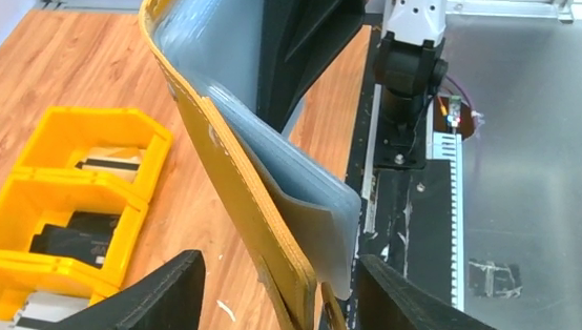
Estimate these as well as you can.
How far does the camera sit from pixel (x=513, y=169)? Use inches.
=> 24.4
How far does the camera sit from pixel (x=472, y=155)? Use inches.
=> 25.2
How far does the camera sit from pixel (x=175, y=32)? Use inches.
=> 5.5
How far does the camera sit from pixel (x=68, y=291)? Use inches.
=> 20.6
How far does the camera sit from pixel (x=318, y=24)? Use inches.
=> 7.8
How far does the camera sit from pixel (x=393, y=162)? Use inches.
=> 25.0
